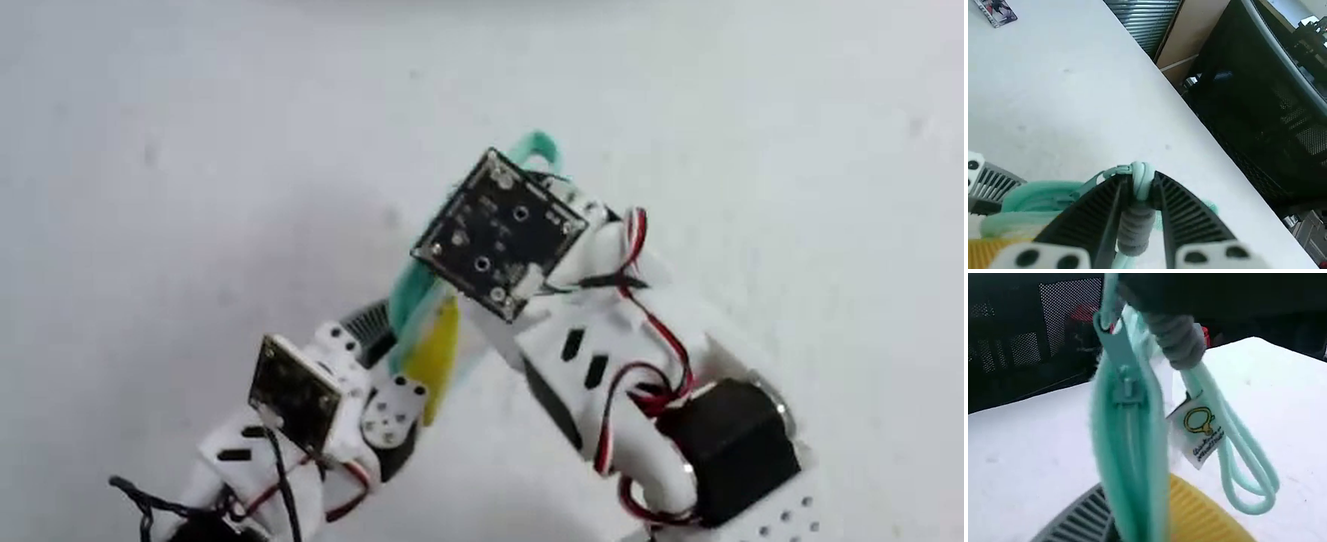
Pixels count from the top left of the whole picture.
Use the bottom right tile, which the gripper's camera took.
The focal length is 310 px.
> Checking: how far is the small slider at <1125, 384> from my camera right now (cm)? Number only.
9.9
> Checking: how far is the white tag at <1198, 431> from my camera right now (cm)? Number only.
14.5
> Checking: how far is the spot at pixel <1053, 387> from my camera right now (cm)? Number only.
68.5
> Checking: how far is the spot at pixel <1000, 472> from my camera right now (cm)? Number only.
34.8
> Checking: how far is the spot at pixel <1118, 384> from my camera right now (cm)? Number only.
9.9
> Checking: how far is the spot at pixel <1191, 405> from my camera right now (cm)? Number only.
13.9
